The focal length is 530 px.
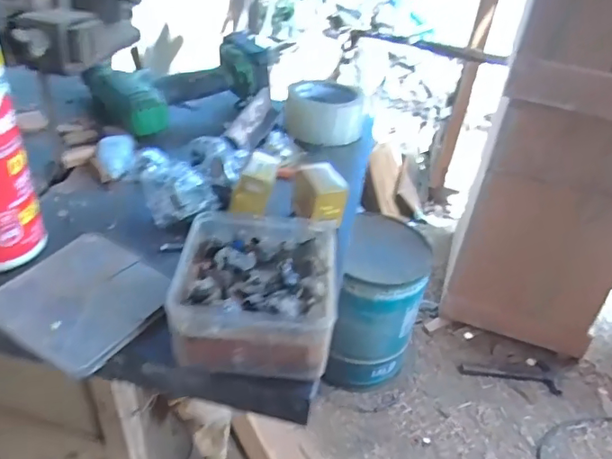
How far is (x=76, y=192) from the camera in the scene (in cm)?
51.9

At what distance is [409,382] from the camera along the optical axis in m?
1.450

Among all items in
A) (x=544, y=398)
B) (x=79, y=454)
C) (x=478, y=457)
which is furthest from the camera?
(x=544, y=398)

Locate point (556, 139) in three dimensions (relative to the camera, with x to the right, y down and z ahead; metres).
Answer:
(0.659, -0.238, 1.388)

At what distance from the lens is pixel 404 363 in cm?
145.8

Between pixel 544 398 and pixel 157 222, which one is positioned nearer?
pixel 157 222

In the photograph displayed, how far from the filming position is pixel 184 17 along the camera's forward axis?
2186mm

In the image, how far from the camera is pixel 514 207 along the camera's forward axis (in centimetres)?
157.2

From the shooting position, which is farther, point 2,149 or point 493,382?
point 493,382

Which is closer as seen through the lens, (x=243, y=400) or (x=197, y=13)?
(x=243, y=400)

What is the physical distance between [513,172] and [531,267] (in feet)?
1.054

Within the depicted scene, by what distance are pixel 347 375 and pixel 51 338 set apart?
1121 millimetres

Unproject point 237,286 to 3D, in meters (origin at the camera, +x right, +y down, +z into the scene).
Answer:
(-0.048, 0.040, 0.370)

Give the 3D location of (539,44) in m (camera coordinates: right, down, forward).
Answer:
(0.552, -0.437, 1.249)

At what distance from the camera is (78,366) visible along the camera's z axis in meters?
0.337

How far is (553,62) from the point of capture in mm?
1239

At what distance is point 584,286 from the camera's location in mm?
1556

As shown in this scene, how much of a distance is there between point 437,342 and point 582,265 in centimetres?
47.5

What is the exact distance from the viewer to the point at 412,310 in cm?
131.3

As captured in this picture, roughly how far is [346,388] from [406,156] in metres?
1.254

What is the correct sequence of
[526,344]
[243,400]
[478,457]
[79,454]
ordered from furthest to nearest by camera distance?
1. [526,344]
2. [478,457]
3. [79,454]
4. [243,400]

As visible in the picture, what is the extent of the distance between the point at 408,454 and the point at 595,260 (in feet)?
2.548

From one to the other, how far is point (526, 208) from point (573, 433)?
62.4cm
